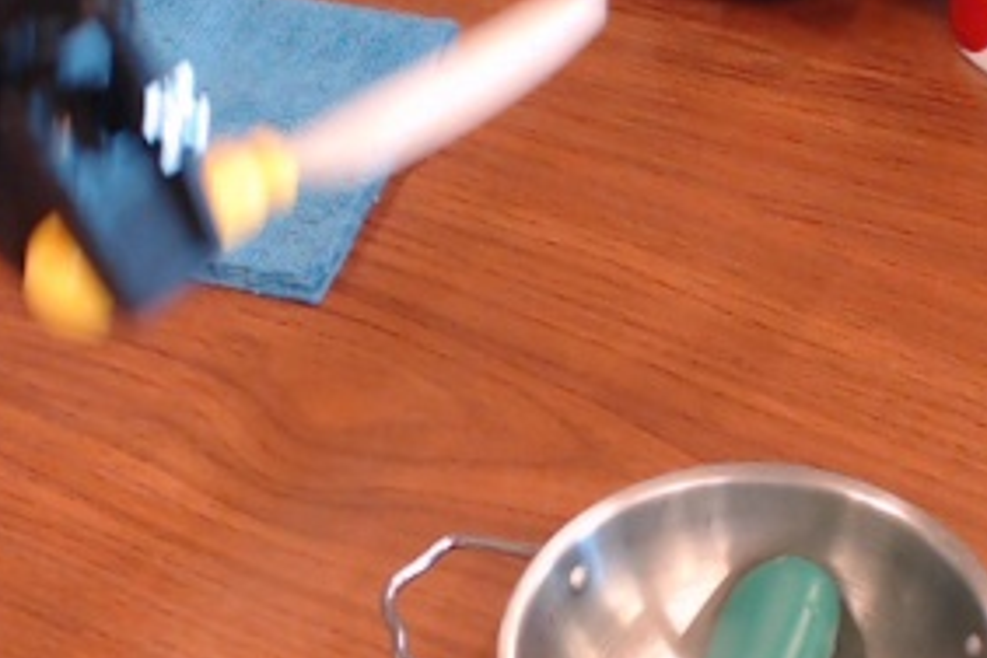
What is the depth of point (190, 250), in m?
0.407
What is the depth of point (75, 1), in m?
0.357
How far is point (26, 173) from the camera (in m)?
0.423
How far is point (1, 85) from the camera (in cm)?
39.6
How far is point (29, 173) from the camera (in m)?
0.423
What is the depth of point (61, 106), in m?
0.372
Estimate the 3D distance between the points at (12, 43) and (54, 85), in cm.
5.1
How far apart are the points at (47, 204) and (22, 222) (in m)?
0.006
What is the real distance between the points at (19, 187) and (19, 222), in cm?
0.7
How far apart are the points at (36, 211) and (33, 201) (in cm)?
0.2
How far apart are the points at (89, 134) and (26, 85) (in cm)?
1.4
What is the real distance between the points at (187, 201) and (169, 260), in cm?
1.2
